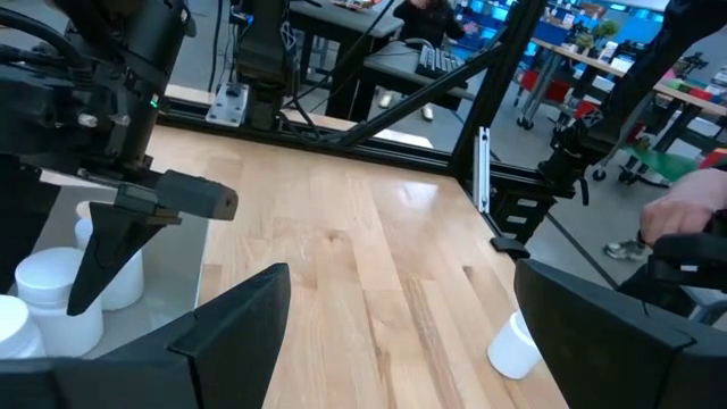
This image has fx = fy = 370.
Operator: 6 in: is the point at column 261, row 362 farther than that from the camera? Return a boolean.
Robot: False
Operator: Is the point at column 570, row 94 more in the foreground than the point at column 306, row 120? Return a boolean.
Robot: False
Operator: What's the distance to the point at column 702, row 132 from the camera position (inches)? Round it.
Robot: 135 in
